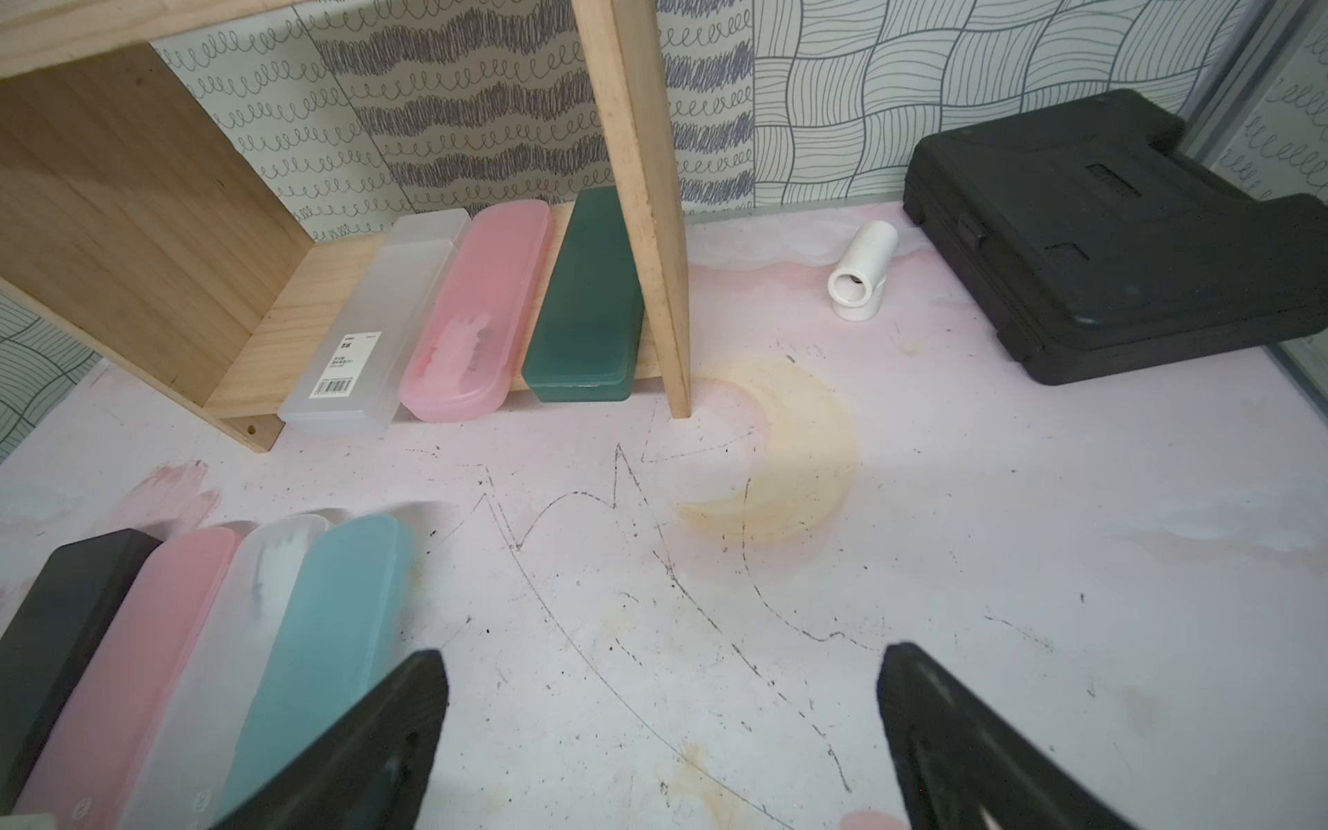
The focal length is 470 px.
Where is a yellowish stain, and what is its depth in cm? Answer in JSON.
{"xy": [795, 491], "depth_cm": 31.8}
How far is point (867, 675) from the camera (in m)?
0.252
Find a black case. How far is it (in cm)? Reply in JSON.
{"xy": [1122, 266], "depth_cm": 29.5}
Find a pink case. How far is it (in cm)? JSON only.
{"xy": [463, 361], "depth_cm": 32.1}
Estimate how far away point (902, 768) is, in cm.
8.4
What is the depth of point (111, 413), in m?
0.496
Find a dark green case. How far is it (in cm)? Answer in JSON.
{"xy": [588, 326], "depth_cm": 31.2}
